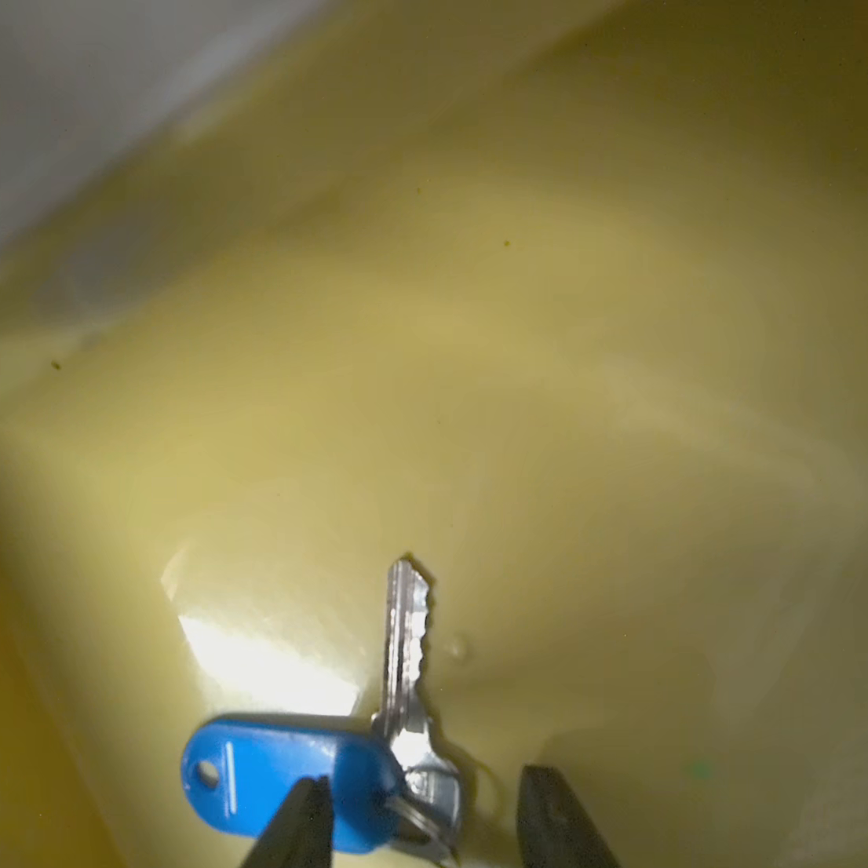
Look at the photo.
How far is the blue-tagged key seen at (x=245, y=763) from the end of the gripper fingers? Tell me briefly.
The gap is 3.2 centimeters.
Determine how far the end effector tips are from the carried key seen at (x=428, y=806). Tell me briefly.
About 1.0 centimeters from the carried key seen at (x=428, y=806).
